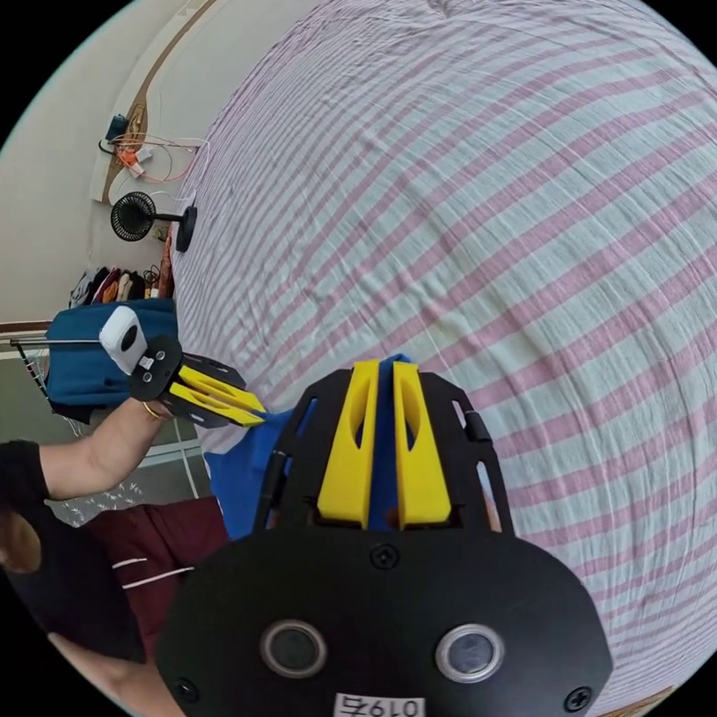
Taking depth into account, pixel (229,467) and pixel (521,234) are 72.7 centimeters apart.
Taking depth into account, pixel (589,293) and pixel (516,247) are 6.8 centimeters apart.
Taking depth into account, pixel (600,405) and pixel (249,366) are 52.0 centimeters apart.
Checking pixel (229,467) against pixel (516,247), the farther from the camera turns out to be pixel (229,467).
